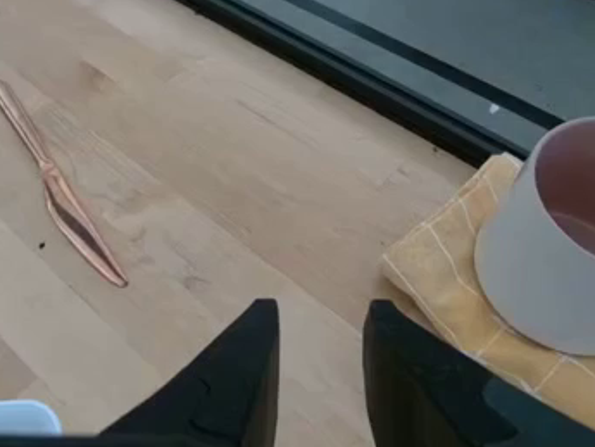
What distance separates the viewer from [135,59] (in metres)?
0.466

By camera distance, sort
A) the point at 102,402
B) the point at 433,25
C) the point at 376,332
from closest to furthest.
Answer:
the point at 376,332
the point at 102,402
the point at 433,25

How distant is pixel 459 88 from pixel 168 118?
1504mm

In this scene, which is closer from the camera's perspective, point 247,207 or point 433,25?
point 247,207

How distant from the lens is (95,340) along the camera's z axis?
31.4 cm

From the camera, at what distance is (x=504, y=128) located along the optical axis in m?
1.653

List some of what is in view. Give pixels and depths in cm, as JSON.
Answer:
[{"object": "yellow cloth", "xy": [456, 282], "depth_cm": 31.7}]

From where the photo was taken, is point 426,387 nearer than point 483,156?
Yes

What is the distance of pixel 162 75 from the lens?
17.98 inches

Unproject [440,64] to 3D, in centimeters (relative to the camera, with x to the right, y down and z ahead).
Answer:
(46.1, -51.6, 183.4)

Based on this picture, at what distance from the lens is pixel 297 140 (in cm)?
41.5

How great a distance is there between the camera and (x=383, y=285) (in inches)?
13.53

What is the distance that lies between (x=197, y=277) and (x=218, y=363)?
10.75 inches

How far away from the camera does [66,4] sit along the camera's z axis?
0.514 m

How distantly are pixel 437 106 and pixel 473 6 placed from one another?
186.0 centimetres

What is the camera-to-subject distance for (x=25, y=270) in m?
0.338

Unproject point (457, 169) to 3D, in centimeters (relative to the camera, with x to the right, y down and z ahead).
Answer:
(11.4, -3.8, 40.4)

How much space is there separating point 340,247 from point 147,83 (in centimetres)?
21.7
